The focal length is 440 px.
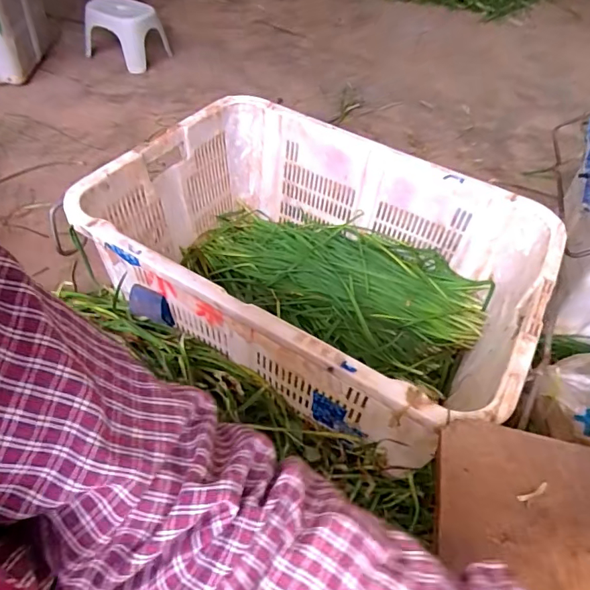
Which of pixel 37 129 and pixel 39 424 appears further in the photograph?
pixel 37 129

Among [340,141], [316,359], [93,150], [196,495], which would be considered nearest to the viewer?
[196,495]

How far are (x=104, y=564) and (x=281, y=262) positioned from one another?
692mm

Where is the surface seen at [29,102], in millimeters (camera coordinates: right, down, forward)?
(-857, -623, 1433)

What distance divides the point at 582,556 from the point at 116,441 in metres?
0.40

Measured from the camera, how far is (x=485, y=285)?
0.85 m

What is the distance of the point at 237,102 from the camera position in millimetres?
865

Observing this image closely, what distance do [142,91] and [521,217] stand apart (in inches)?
52.18

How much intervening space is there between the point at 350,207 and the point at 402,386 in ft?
1.69

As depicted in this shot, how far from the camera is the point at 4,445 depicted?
189 millimetres

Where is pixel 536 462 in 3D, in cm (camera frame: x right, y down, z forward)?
(23.3, 16.2, 42.8)

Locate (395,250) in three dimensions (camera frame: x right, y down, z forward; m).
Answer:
(0.212, -0.094, 0.930)

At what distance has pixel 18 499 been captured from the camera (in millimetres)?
201

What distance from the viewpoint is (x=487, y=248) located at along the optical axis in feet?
2.68

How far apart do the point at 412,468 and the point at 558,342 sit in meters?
0.54

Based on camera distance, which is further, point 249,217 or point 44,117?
point 44,117

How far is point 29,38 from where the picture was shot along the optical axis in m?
1.40

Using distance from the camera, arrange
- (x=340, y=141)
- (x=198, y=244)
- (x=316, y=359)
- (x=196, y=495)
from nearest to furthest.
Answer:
(x=196, y=495) → (x=316, y=359) → (x=340, y=141) → (x=198, y=244)

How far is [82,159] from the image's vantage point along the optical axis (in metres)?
1.26

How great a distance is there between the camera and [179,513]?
22.6 cm

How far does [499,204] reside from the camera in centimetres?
75.5

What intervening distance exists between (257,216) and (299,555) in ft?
2.85

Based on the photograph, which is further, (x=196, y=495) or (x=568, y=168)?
(x=568, y=168)
